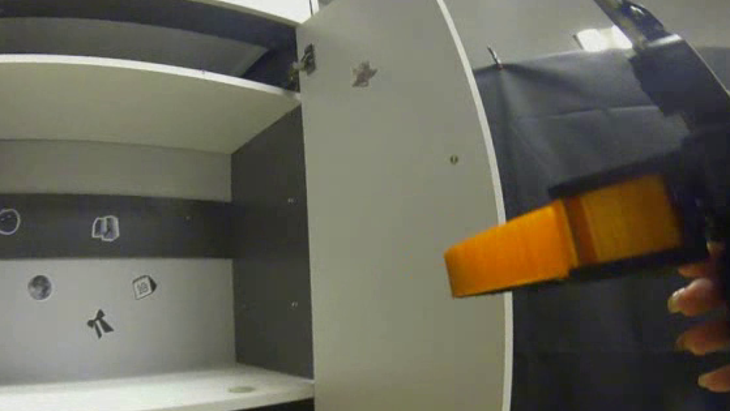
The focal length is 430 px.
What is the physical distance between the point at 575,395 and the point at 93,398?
1164mm

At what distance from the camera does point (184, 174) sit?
2.305 feet

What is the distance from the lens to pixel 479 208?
34.8cm

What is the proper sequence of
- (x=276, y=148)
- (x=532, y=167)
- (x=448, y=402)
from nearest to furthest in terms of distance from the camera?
(x=448, y=402) < (x=276, y=148) < (x=532, y=167)

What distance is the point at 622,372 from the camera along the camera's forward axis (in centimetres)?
92.9

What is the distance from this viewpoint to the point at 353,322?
0.44m

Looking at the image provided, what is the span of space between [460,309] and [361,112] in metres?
0.27

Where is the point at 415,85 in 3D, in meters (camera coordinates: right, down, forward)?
(0.056, -0.144, 0.421)

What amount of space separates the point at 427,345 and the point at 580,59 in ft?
4.17

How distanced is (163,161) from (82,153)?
14.7 cm

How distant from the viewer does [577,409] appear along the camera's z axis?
37.42 inches

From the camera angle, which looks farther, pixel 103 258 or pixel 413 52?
pixel 103 258

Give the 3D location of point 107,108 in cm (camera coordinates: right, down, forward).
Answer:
(-35.3, -18.7, 51.7)

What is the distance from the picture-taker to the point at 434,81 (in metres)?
0.40

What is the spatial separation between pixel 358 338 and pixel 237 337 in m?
0.33

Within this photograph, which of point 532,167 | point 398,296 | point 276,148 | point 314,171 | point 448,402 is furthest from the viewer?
point 532,167

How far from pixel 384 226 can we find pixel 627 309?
948mm

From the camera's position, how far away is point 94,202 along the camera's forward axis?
22.77 inches

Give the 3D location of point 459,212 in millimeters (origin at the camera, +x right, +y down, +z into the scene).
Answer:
(82, 3, 362)

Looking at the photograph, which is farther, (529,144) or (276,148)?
(529,144)

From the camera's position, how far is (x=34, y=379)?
0.41 metres

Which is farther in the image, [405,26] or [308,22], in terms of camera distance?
[308,22]

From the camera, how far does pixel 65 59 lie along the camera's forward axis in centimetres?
38.7
